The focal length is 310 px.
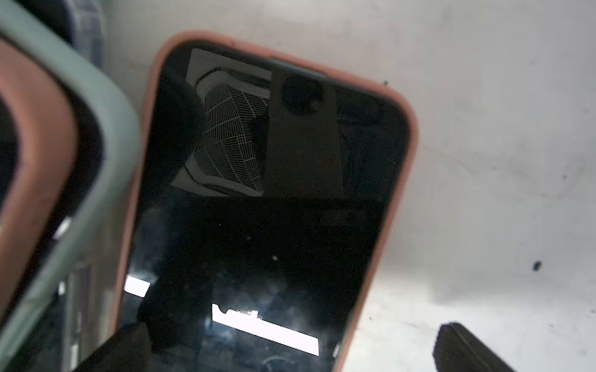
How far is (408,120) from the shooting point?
0.093 meters

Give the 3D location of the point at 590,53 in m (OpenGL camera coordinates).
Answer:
(0.087, 0.037, -0.094)

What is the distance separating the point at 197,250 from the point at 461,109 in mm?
92

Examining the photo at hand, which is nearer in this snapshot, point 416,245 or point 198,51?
point 198,51

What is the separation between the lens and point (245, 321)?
0.343 ft

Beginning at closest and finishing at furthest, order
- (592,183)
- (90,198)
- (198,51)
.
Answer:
(90,198)
(198,51)
(592,183)

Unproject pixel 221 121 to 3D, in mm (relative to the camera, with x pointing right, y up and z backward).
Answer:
(-23, 18, -89)

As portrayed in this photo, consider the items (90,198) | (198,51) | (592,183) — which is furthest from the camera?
(592,183)

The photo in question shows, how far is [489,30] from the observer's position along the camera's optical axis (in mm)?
90

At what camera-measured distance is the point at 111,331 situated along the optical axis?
0.102m

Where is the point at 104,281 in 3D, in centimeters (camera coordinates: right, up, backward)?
(-6.2, -2.8, -9.7)

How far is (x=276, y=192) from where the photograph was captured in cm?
9.6

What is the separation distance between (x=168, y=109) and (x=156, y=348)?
0.074m

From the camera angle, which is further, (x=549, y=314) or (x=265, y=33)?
(x=549, y=314)

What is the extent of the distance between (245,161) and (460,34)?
2.82 inches

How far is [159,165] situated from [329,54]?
5.9 cm

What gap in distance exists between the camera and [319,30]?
0.087 m

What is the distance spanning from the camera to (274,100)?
8.9cm

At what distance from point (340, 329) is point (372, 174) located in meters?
0.051

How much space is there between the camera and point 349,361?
0.118 metres

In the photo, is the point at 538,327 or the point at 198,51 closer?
the point at 198,51

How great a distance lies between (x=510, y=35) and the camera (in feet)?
0.298

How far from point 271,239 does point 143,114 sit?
5.2cm
